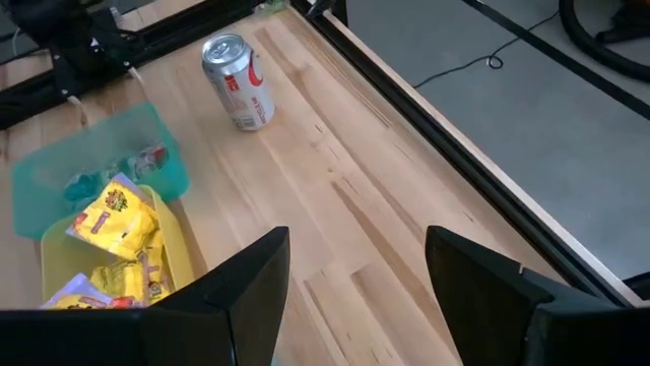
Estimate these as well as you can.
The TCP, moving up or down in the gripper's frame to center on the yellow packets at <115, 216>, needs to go 10.1cm down.
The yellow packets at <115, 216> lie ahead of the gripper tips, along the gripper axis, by 22.1cm.
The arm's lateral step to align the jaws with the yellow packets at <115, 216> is 24.5cm to the left.
